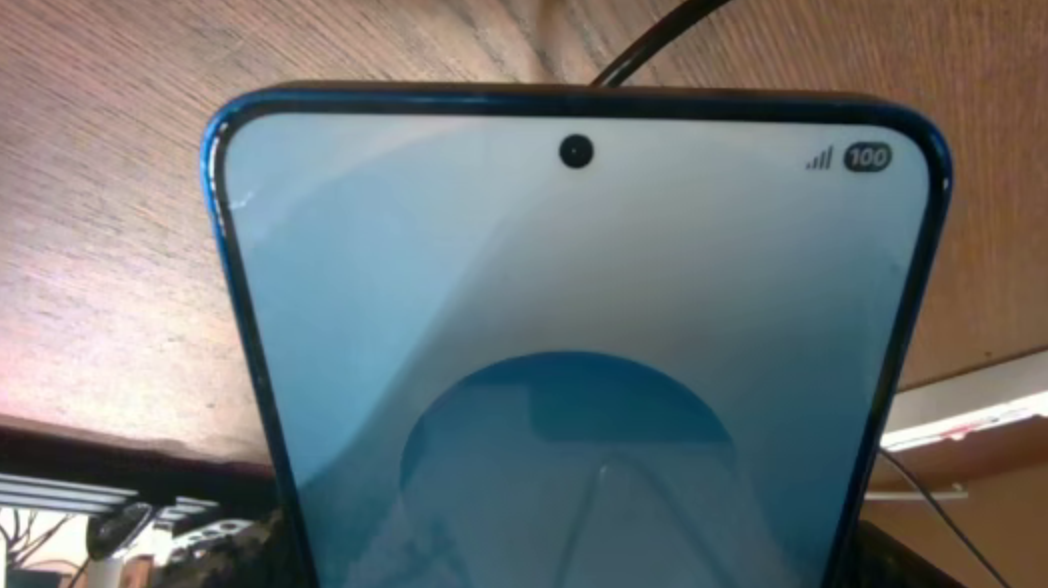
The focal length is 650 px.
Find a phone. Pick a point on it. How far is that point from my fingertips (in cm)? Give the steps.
Where the fingertips would meet: at (579, 551), depth ≈ 9.5 cm
Phone: at (577, 283), depth ≈ 7.3 cm
Ahead = object depth - fingertip depth = 7.3 - 9.5 = -2.2 cm
Right of the fingertips ≈ 0.0 cm
Down from the fingertips ≈ -3.8 cm
Distance = √(ahead² + right² + down²) = √((-2.2)² + 0.0² + (-3.8)²) = 4.4 cm
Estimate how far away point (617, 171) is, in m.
0.068
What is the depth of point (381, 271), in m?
0.073
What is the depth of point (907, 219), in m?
0.069
